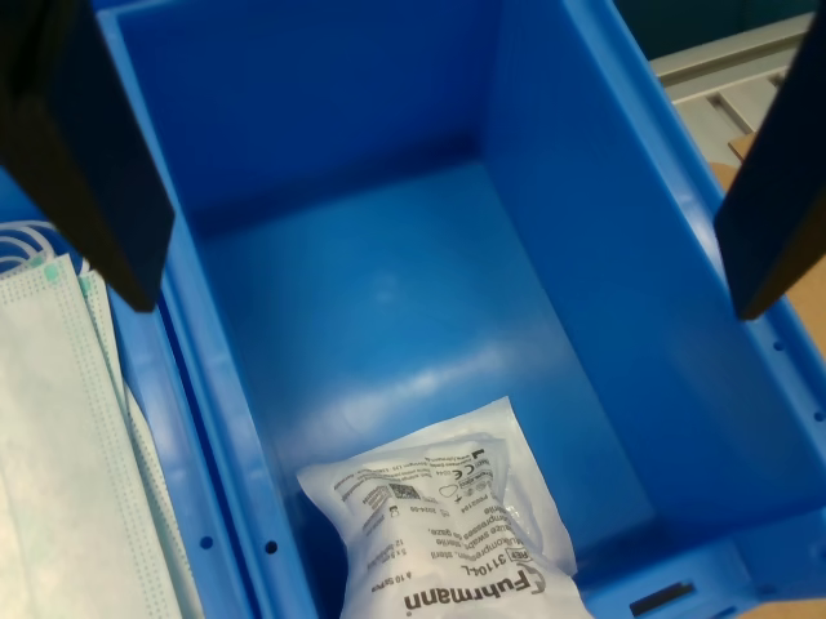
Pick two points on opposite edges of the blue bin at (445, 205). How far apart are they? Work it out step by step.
Real size ≈ 16.2 cm
Edges: (163, 309), (789, 309)
Size in the image = 789 - 163 = 626 px
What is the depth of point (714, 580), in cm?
24.2
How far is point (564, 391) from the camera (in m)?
0.322
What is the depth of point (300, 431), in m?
0.309
